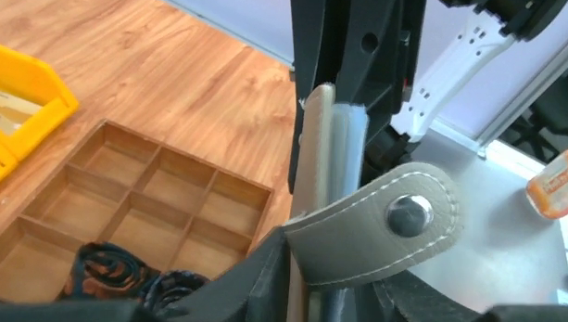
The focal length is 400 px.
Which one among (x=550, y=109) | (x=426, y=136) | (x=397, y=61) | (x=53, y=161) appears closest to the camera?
(x=397, y=61)

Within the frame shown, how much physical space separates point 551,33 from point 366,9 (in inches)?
28.71

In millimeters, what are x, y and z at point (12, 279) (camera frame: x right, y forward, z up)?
(-294, 455, -130)

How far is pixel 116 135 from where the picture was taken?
0.58m

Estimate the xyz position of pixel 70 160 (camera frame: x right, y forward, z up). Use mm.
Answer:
(-265, 525, 0)

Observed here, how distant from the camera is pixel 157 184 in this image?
58.4 centimetres

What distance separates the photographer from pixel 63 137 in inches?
23.33

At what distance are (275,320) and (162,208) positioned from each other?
467 millimetres

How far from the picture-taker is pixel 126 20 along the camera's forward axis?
31.34 inches

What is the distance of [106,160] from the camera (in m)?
0.58

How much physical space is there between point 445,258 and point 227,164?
40.0cm

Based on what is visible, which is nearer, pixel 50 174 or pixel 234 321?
pixel 234 321

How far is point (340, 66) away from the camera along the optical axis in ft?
0.68

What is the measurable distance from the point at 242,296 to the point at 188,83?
696 mm

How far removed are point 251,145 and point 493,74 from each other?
529 mm

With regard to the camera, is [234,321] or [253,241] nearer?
[234,321]

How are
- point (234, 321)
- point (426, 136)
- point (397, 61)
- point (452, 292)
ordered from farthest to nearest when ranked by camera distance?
1. point (426, 136)
2. point (452, 292)
3. point (397, 61)
4. point (234, 321)

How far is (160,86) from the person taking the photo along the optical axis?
2.337 ft

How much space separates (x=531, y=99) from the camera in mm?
800

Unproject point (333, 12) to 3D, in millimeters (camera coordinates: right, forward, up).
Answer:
(24, 195, 72)

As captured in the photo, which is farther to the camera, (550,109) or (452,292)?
(550,109)

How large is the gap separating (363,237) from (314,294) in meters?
0.03

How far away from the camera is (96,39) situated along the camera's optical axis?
2.425 ft
